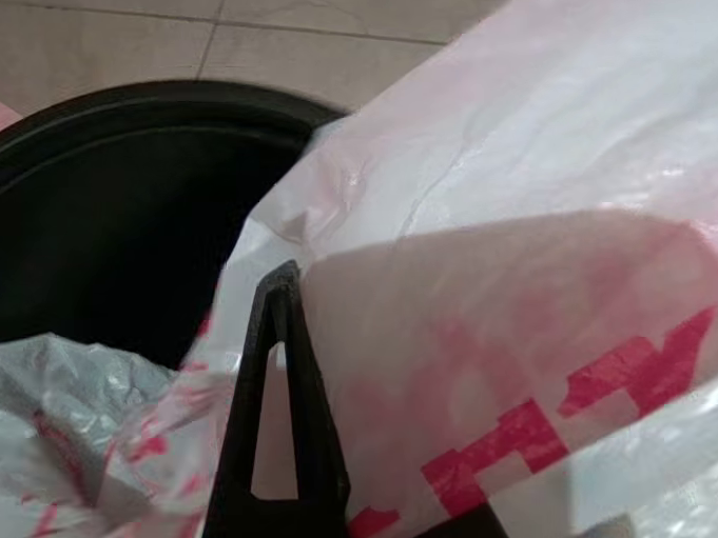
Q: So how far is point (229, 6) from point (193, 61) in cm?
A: roughly 5.8 centimetres
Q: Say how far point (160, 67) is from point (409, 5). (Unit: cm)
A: roughly 20.8 centimetres
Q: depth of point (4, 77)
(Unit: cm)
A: roughly 55.5 centimetres
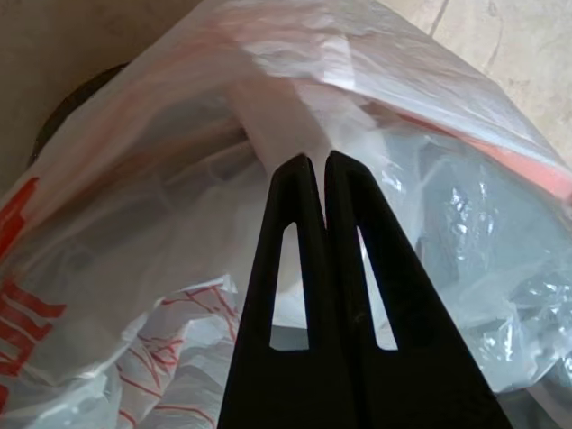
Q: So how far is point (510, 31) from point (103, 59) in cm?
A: roughly 34.0 centimetres
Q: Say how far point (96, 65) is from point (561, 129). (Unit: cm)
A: roughly 43.2 centimetres
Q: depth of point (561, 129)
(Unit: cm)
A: roughly 57.7 centimetres
